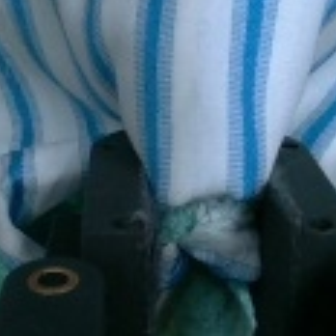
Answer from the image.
(1) Camera distance of the striped cloth at pixel 221,12 in centimeters? No need to be exact. Number only.
Solution: 8
(2) Tell me how far into the scene pixel 38,192 sits, measured from the camera. Answer in centimeters. No need to be exact. Number only.
Solution: 10
(3) Please tell me the depth of pixel 163,201 as seen from the camera. Answer in centimeters. No need to be exact. Number only.
Solution: 9
(4) At what distance from the camera does pixel 206,241 appear in centimeters? No need to be exact. Number only.
Solution: 9
(5) What's the 3D distance pixel 253,227 to the striped cloth at pixel 221,12 in centimeters? No need to be exact. Number only.
Solution: 3
